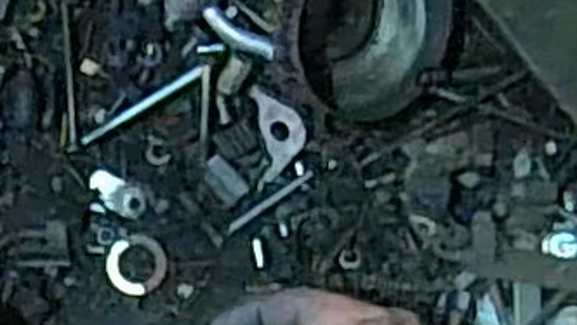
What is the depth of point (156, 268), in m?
0.552
